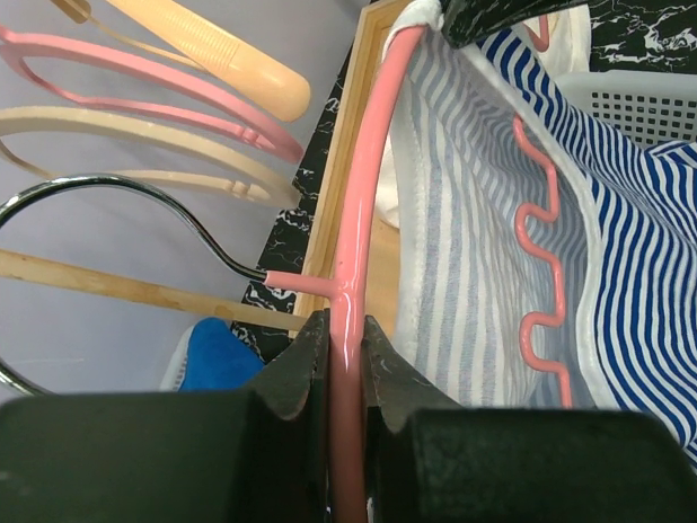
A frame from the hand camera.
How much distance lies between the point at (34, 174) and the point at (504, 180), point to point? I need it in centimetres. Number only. 57.4
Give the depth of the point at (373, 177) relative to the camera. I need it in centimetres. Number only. 12.9
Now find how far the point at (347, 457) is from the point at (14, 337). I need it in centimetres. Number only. 64.8
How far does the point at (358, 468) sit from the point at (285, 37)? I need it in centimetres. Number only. 75.8
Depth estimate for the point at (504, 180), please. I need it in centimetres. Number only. 19.8
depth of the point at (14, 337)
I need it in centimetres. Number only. 57.5
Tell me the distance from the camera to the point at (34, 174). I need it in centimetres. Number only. 53.9
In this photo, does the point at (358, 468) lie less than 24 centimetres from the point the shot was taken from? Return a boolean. true
